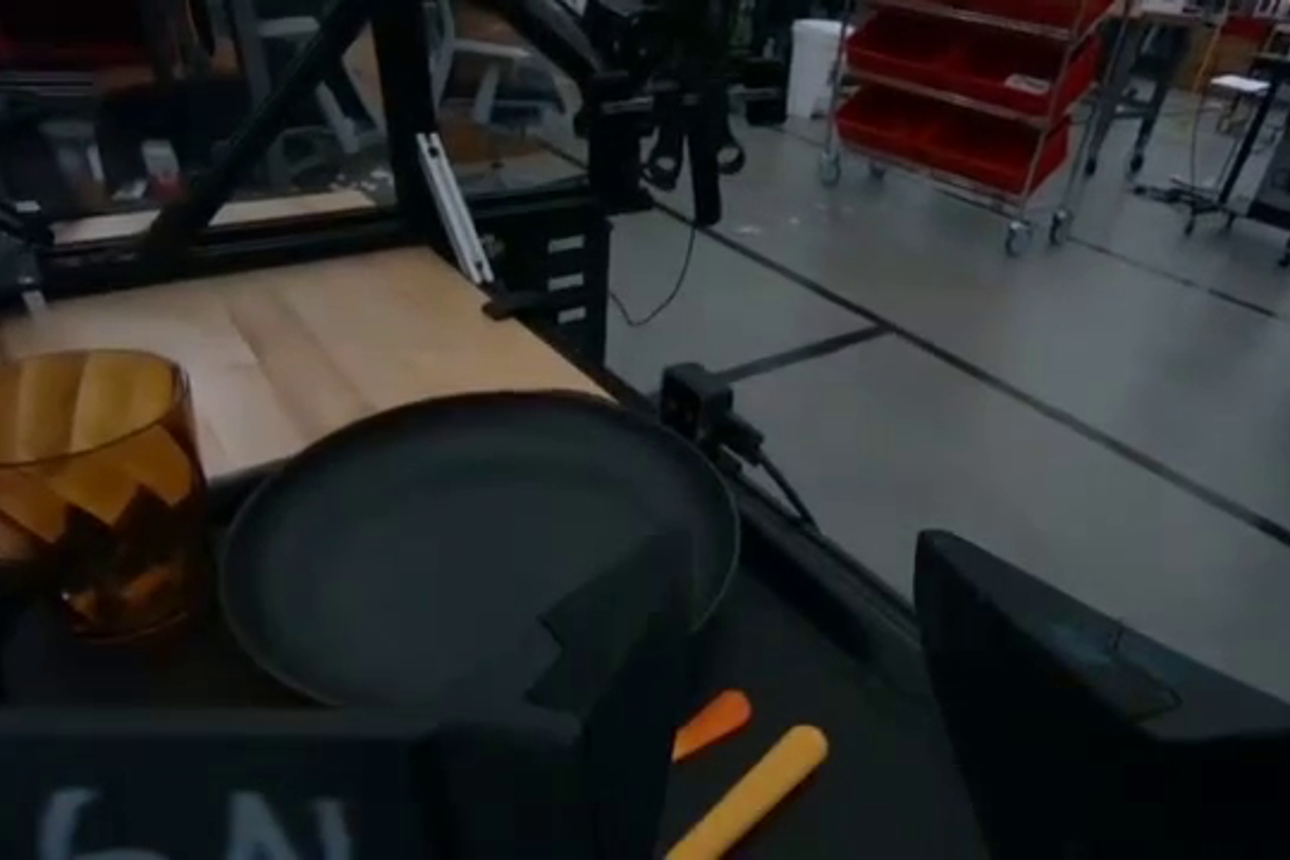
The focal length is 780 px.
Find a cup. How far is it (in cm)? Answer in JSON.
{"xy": [91, 481], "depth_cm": 29.9}
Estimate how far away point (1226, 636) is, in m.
1.556
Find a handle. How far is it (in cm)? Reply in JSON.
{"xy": [799, 751], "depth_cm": 33.8}
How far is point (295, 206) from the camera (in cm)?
80.7
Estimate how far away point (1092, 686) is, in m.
0.064
